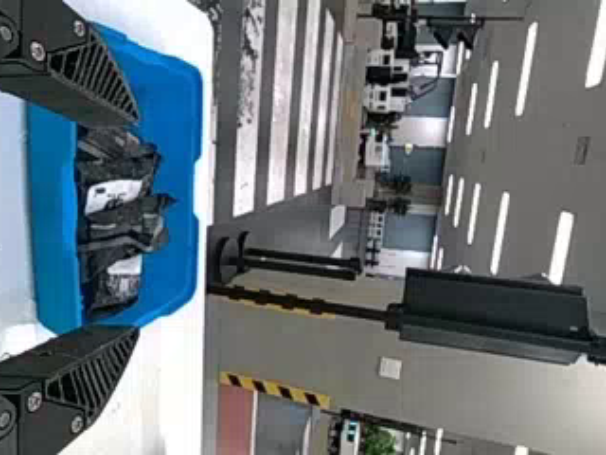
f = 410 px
Question: Estimate depth: the packets at (118, 222). Give it in centimetres. Roughly is fine. Format: JSON
Answer: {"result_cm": 41}

Question: Does the spot at (99, 279) or the spot at (517, 309) sit farther from the camera? Format: JSON
Answer: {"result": "spot at (517, 309)"}

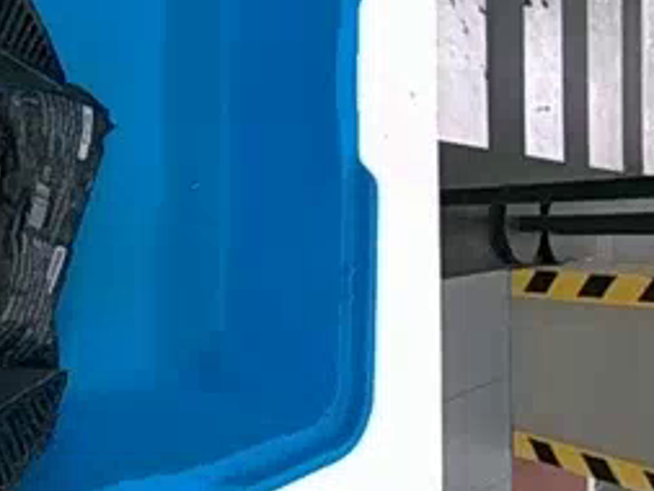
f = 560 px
Question: Estimate depth: the spot at (102, 337). Give it in centimetres. Roughly is fine. Format: JSON
Answer: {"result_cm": 23}

Question: Does the spot at (399, 213) or the spot at (161, 40) sit farther from the camera? Format: JSON
Answer: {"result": "spot at (399, 213)"}

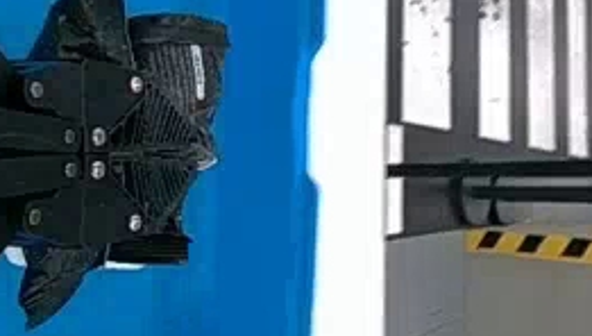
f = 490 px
Question: Estimate depth: the crumpled black packet at (180, 66). Give it in centimetres. Roughly is fine. Format: JSON
Answer: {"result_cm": 19}

Question: Does the spot at (579, 126) or the spot at (216, 303) sit farther from the camera? Format: JSON
Answer: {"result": "spot at (579, 126)"}

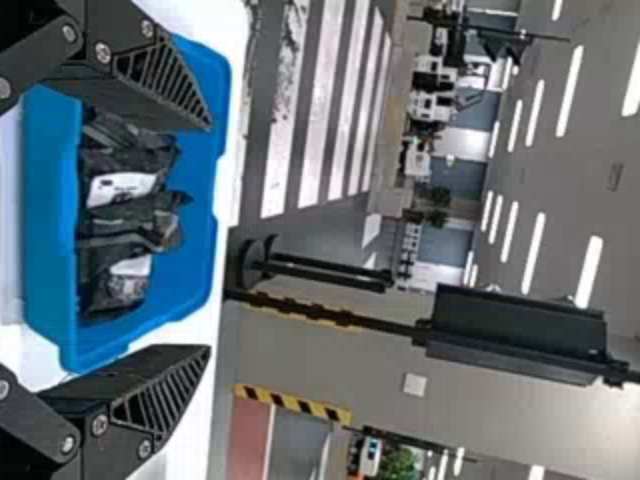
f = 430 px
Question: Estimate depth: the spot at (135, 345). Give it in centimetres. Roughly is fine. Format: JSON
Answer: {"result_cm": 59}

Question: Does the packets at (129, 215) or the spot at (621, 393) sit farther from the camera? Format: JSON
Answer: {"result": "spot at (621, 393)"}

